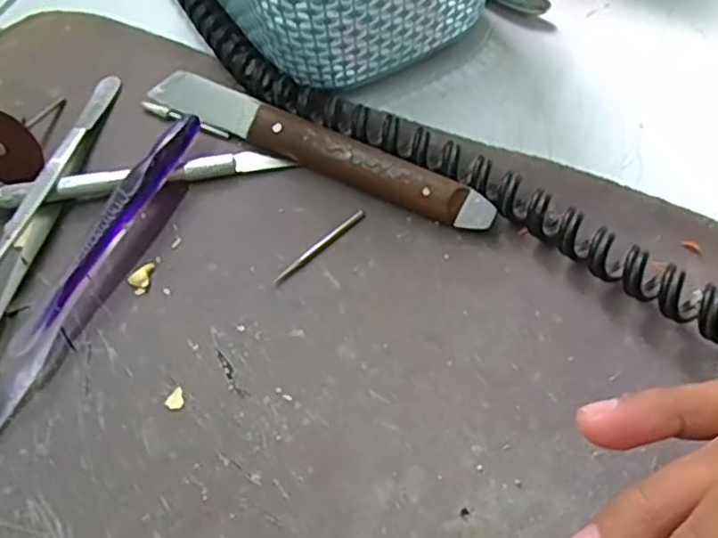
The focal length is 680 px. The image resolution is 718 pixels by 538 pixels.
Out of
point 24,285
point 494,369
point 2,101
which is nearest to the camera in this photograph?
point 494,369

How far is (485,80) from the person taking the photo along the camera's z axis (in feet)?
0.969

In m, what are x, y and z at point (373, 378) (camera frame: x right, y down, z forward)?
(0.005, 0.036, 0.224)

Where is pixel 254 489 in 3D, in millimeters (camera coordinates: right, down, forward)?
(-32, 67, 207)

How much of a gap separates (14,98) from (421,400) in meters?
0.221

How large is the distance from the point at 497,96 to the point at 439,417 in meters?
0.144

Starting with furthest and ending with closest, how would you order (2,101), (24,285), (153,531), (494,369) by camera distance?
(2,101) > (24,285) > (494,369) > (153,531)

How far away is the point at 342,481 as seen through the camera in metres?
0.207

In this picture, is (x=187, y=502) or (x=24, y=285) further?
(x=24, y=285)

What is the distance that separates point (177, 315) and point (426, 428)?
3.72 inches

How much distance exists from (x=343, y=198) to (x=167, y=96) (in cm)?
9.0

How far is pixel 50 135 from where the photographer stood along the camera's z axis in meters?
0.285

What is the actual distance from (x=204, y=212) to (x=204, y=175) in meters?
0.015

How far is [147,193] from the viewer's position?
25.1cm

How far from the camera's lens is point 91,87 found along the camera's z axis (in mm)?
298

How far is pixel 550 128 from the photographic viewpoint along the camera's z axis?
0.918 feet

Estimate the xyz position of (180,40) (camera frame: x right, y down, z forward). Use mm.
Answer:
(-81, -103, 309)

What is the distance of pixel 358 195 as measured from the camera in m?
0.261

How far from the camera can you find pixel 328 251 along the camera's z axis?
25.1 centimetres

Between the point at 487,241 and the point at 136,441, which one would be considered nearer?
the point at 136,441

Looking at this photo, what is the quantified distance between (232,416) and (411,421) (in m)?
0.057

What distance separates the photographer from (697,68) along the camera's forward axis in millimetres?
294

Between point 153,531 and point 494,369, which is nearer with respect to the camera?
point 153,531
